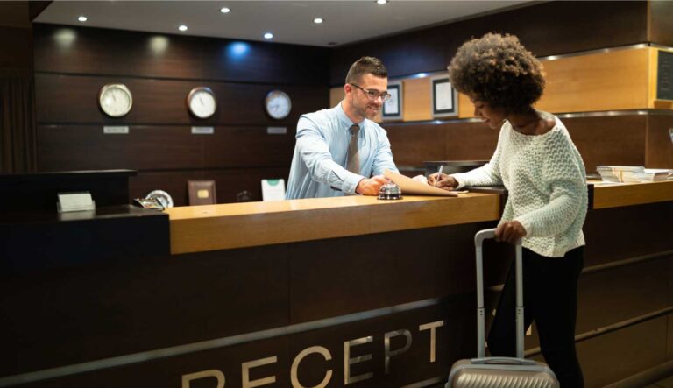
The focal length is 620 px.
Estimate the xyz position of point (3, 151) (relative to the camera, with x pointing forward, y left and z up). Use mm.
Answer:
(7523, 4023, 518)

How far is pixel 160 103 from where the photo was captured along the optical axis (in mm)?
6637

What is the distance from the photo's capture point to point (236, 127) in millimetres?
7113

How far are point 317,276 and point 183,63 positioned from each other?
5.24m

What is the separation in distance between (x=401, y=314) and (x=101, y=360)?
3.44 feet

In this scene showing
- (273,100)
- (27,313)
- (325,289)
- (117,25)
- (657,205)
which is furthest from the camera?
(273,100)

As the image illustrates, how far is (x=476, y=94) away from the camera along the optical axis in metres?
1.88

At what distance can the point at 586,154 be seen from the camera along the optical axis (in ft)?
16.2

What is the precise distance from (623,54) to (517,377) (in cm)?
358

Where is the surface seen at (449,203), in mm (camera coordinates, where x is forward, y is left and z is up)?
(2266, -412, -35)

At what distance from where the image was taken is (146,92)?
6.55 m

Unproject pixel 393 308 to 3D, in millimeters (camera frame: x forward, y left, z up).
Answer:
(2246, -207, -413)

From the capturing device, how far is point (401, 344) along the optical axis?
228 centimetres

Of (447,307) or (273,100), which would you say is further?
(273,100)

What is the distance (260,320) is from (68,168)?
4.98 m

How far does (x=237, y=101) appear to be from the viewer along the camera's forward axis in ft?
23.3

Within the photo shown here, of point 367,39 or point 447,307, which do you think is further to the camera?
point 367,39

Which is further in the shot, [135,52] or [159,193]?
[135,52]

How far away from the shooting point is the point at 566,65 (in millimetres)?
5078

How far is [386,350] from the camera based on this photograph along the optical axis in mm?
2230

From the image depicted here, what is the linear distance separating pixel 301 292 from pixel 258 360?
25cm

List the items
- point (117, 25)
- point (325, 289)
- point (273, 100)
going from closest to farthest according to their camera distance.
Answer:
point (325, 289) → point (117, 25) → point (273, 100)

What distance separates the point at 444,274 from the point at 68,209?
1.34m
